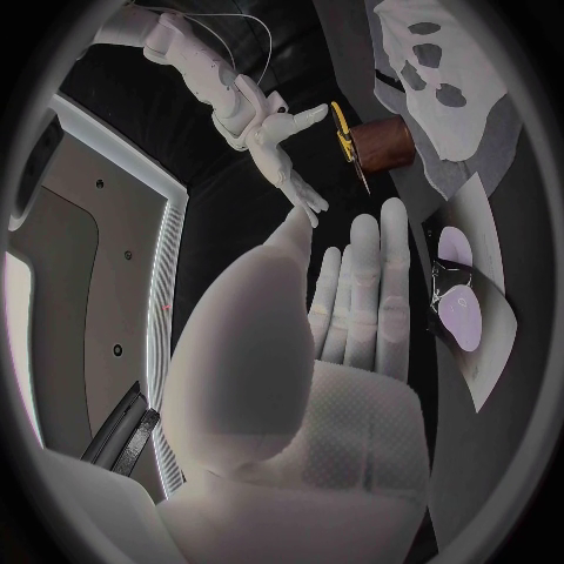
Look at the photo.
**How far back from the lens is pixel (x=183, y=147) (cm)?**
106.8 cm

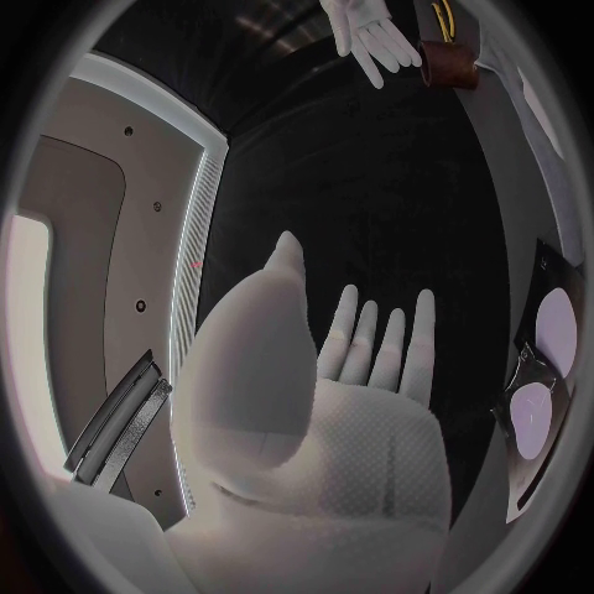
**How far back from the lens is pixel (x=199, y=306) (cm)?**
132.1 cm

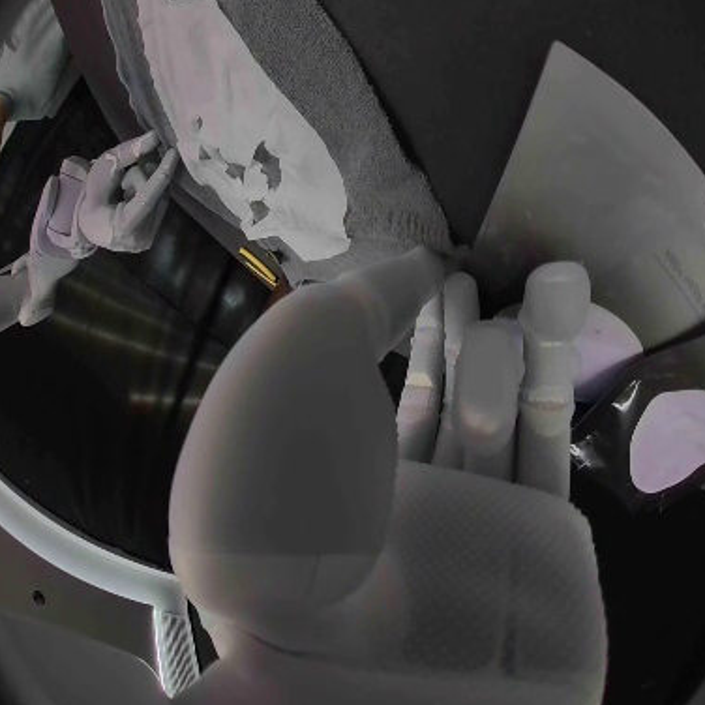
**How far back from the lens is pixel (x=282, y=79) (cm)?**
7.6 cm

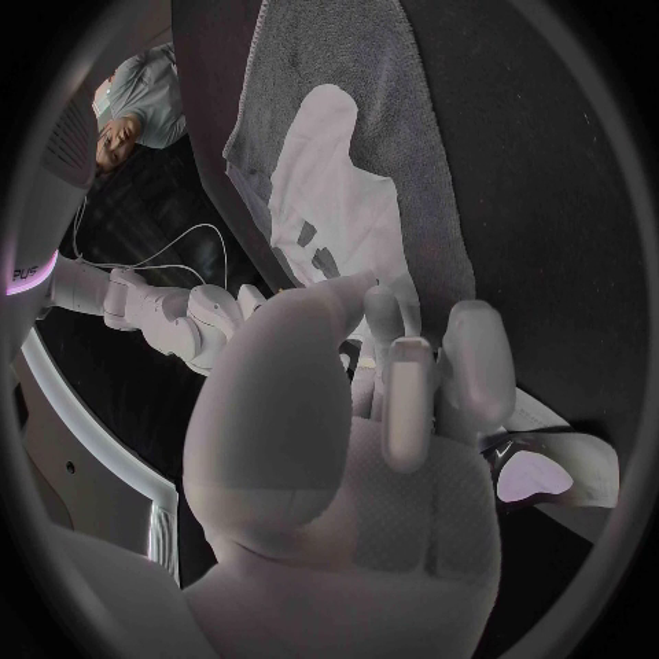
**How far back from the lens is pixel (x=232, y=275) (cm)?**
105.4 cm

